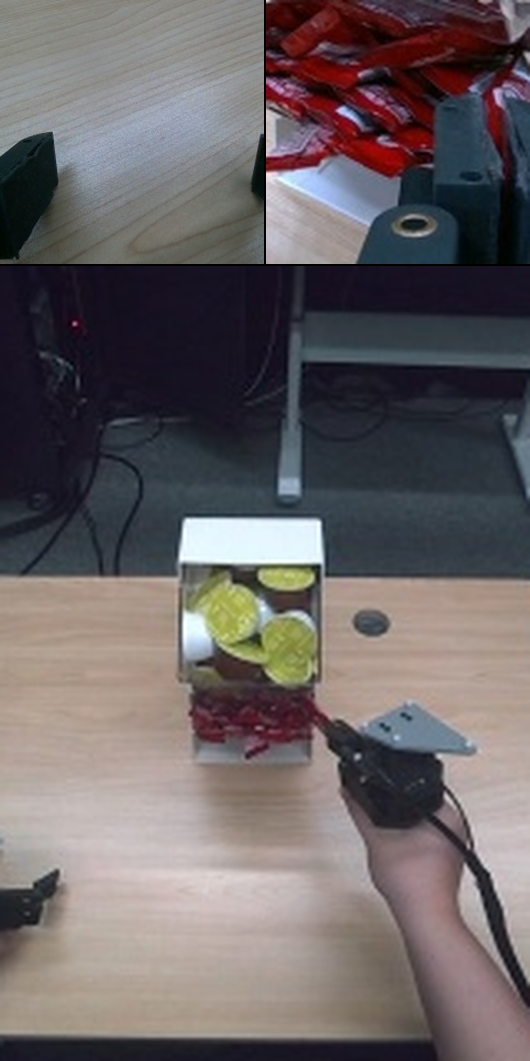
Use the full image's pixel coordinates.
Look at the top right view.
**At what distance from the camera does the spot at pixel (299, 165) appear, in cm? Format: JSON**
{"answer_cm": 16.8}

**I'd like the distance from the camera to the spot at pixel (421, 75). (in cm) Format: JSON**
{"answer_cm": 18.1}

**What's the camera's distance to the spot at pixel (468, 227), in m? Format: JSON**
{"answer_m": 0.081}

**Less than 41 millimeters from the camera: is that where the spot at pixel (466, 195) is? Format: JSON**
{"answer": false}

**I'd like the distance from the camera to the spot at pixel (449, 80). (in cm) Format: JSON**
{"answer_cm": 17.4}

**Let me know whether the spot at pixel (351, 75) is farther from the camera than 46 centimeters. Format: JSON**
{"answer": false}

